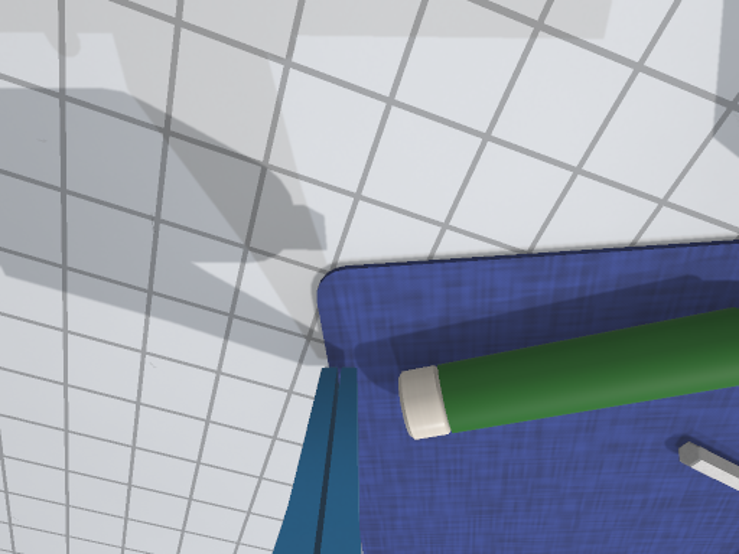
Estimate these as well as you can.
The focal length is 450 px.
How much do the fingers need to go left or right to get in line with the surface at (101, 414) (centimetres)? 7.4 centimetres left.
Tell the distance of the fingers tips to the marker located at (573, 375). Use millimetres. 56 millimetres.
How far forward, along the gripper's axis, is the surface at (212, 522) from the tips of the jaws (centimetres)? 0.5 centimetres.
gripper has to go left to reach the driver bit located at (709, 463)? No.
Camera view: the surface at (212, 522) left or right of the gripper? Left.
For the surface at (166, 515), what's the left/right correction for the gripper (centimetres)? 6.6 centimetres left.
